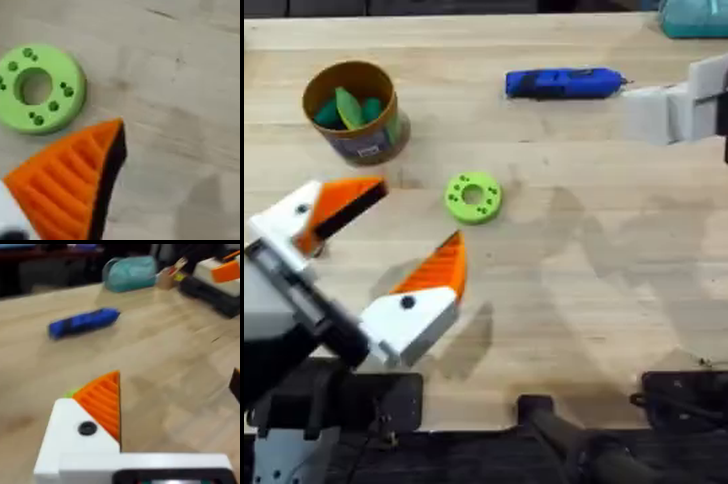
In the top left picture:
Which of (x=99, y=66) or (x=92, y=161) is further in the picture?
(x=99, y=66)

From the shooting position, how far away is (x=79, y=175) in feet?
0.599

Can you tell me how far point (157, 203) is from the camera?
0.461 metres

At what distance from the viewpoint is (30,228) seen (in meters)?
0.159

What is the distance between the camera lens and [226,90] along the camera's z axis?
18.40 inches

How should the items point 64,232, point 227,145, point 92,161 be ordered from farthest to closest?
point 227,145, point 92,161, point 64,232

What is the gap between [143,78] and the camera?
1.597 feet

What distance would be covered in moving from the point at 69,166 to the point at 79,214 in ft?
0.071

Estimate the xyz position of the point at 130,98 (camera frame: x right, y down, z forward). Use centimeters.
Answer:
(1.1, -2.2, 48.6)

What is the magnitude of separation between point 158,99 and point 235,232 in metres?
0.151

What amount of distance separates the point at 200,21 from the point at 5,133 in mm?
225

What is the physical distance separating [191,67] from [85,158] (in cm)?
31.1

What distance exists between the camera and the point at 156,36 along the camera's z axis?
19.39 inches

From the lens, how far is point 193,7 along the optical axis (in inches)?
19.32

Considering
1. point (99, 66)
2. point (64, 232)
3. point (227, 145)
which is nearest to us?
point (64, 232)

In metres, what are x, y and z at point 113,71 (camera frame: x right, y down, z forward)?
(-0.005, -0.049, 0.494)

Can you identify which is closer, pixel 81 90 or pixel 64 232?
pixel 64 232

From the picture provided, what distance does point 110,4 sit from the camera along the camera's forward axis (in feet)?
1.669

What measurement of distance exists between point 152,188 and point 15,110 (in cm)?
15.1

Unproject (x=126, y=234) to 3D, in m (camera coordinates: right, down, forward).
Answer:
(0.007, 0.109, 0.462)

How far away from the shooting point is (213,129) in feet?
1.518

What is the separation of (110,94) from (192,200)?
13.5 centimetres

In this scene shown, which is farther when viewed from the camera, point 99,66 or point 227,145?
point 99,66
